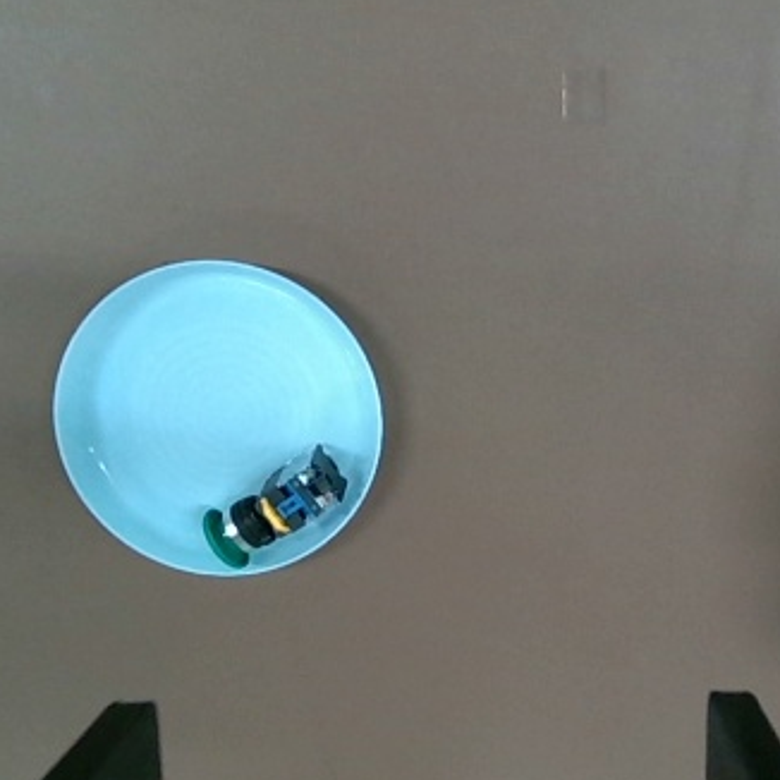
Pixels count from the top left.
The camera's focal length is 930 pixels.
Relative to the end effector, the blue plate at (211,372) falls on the left.
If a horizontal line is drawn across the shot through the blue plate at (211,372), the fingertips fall below it.
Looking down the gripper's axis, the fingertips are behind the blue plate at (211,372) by 37 cm.
